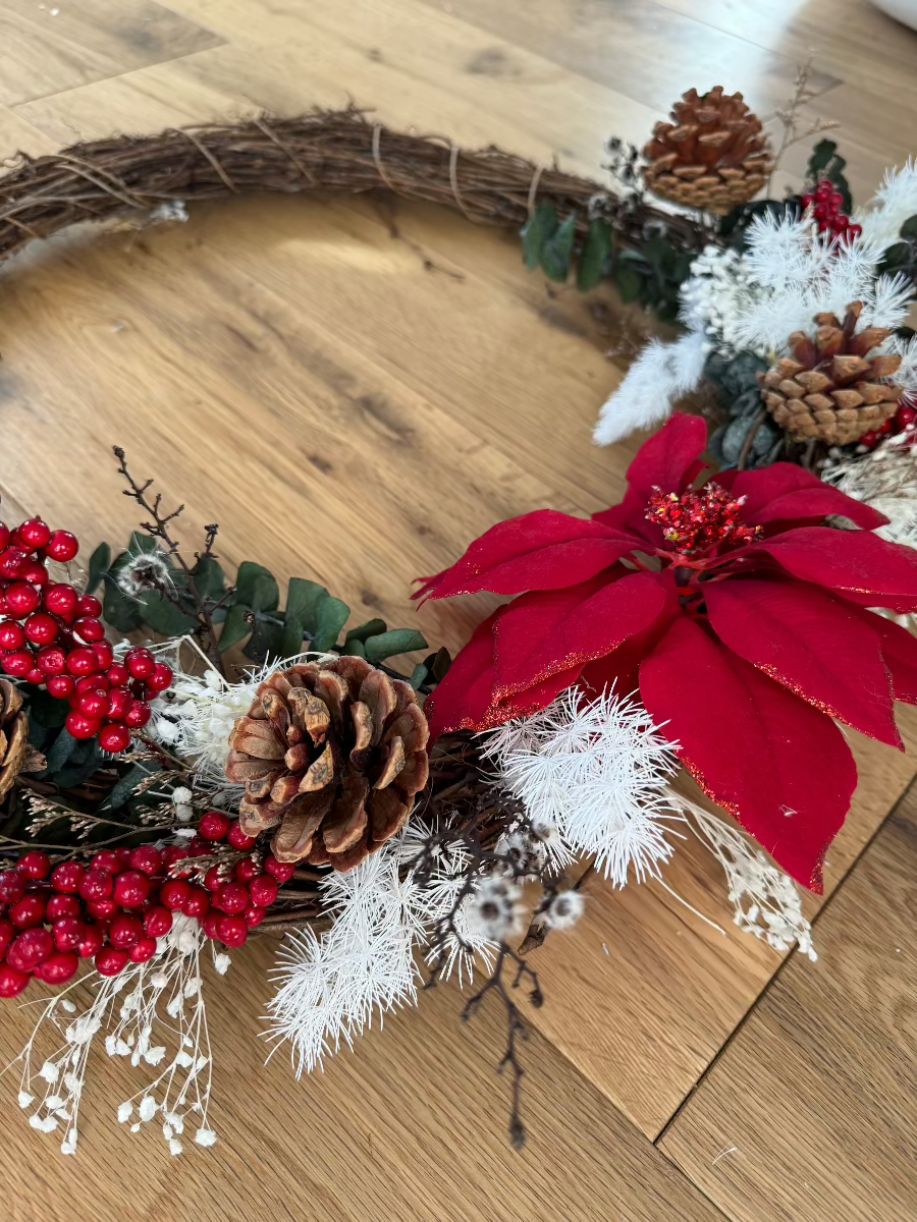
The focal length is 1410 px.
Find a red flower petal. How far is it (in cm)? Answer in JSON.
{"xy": [752, 745], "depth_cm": 39.8}
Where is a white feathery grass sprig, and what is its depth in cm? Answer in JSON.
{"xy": [593, 778], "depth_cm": 40.5}
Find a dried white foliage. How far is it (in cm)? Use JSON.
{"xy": [367, 949], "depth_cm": 40.5}
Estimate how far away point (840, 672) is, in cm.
39.7
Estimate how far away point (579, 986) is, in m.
0.435
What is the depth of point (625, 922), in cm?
45.0
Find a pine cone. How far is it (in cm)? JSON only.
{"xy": [329, 760], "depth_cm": 37.8}
